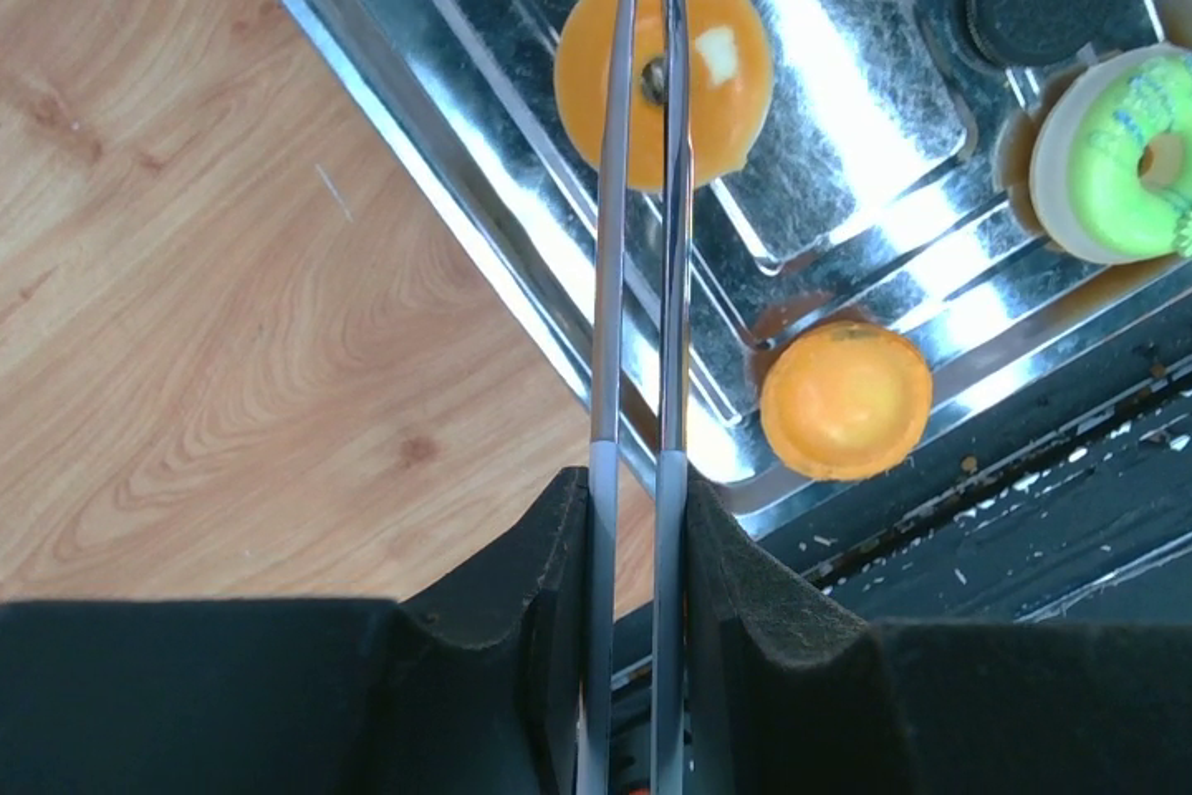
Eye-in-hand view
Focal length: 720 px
If the picture were mirrored top-to-bottom, would the orange tart at x=724, y=120 then sit nearer the bottom edge than the orange pastry at x=846, y=398?
Yes.
If you subtract the horizontal image position of the green donut at x=1153, y=149 from that of the orange pastry at x=846, y=398, measured from the left edge, is the result positive?
No.
If objects in the photo were listed from top to bottom, which of the green donut at x=1153, y=149 or the orange pastry at x=846, y=398 would come earlier?
The green donut.
If this photo is mirrored horizontally, which side of the orange pastry at x=846, y=398 will the green donut at x=1153, y=149 be on, left or right?
Left.
